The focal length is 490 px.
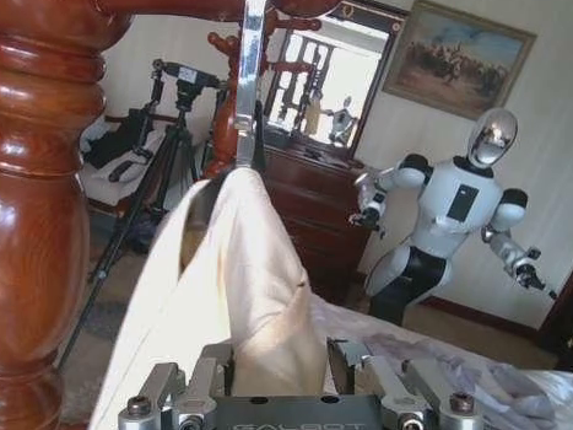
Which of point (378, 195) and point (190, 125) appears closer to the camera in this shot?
point (378, 195)

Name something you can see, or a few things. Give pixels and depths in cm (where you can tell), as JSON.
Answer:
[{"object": "reddish wooden coat stand", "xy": [12, 251], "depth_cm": 25.5}, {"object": "clothes hanger", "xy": [254, 53]}]

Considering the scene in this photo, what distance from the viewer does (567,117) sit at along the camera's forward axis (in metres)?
3.36

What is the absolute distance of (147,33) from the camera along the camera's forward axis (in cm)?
339.2

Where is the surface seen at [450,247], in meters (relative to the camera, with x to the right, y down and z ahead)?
(0.678, 0.137, 2.035)

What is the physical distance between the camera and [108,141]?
313.3 centimetres

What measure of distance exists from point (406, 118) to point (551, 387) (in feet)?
6.99

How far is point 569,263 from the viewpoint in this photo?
361.1cm

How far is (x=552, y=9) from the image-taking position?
3.20 metres

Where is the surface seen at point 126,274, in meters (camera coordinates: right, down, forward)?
(-0.931, 0.348, 2.755)

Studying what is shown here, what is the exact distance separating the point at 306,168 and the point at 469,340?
169.3cm

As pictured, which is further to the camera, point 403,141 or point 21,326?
point 403,141

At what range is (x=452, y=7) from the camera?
3.23 meters

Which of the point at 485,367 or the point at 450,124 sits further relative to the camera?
the point at 450,124

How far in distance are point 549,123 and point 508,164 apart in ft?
1.16

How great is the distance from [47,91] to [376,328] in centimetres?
154.6

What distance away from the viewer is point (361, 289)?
3.63m

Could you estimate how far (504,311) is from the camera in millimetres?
3750
